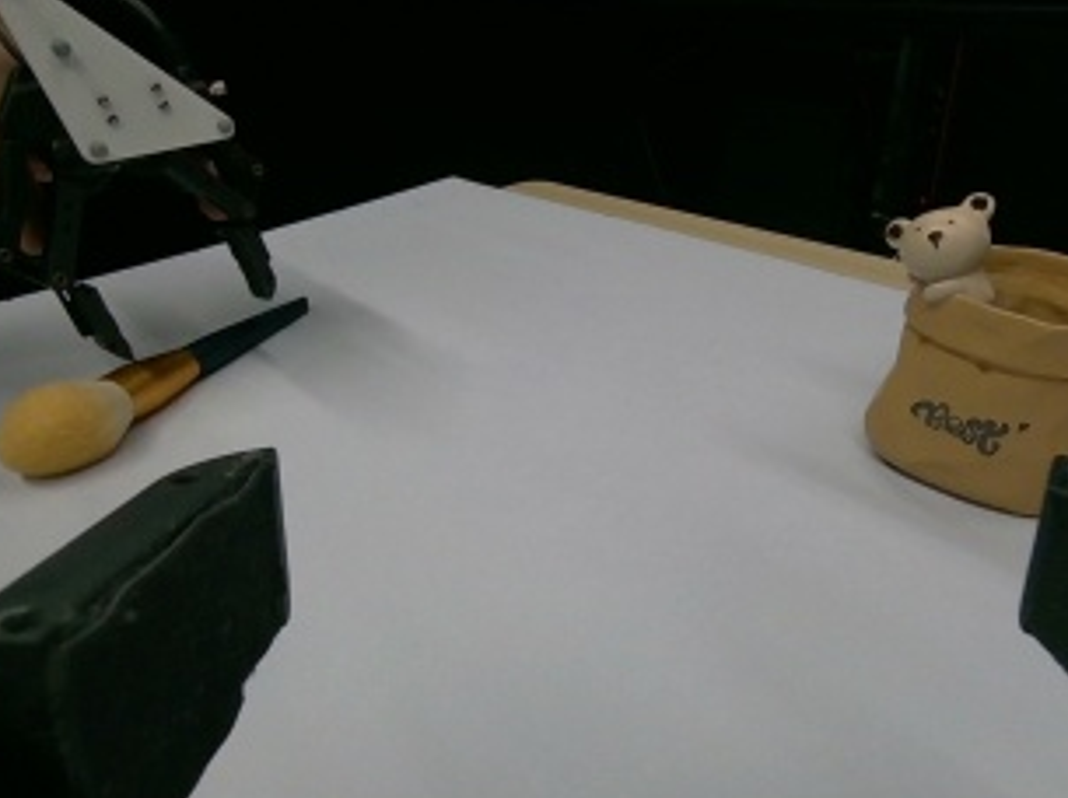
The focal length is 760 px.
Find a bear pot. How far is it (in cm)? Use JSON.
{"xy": [1010, 372], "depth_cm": 24.9}
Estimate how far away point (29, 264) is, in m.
0.344
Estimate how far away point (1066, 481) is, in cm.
8.3
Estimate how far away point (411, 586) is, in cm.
26.0
